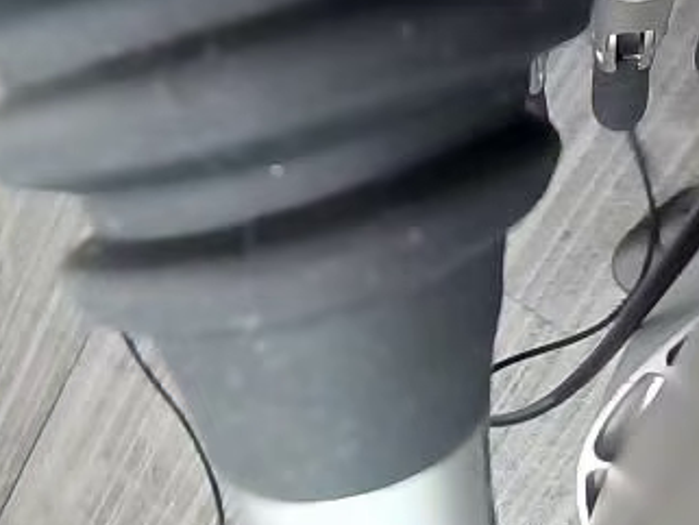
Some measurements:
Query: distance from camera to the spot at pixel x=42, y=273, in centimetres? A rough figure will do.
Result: 84 centimetres.
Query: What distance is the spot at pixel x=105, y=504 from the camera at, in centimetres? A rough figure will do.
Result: 88 centimetres.
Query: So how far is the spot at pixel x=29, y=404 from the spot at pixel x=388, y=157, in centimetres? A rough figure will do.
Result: 94 centimetres.
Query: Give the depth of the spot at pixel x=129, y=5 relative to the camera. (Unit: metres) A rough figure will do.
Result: 0.05 metres.
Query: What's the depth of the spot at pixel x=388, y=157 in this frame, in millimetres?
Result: 57 millimetres.
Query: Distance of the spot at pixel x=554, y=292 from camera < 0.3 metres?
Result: No.
